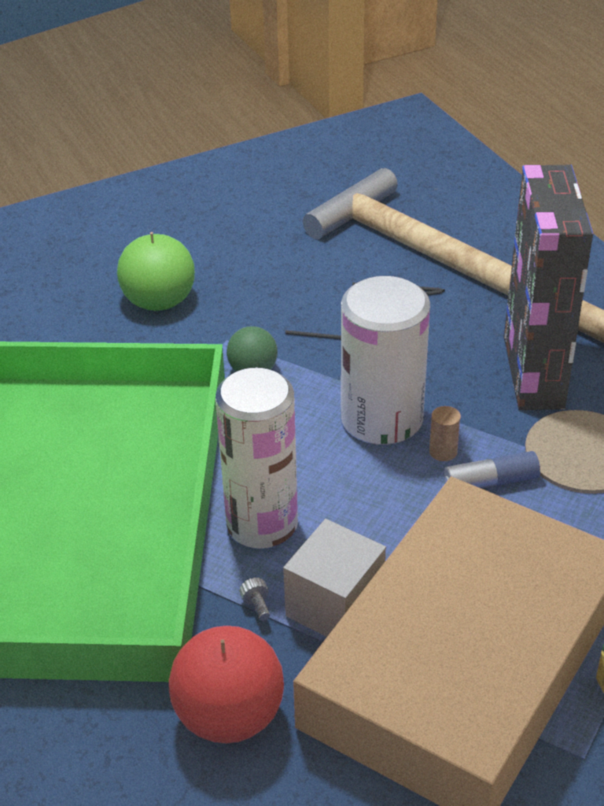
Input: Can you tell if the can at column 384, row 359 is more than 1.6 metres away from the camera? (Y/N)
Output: N
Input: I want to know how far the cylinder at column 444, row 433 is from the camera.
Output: Roughly 0.971 metres
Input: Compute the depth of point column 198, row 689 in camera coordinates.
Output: Roughly 0.768 metres
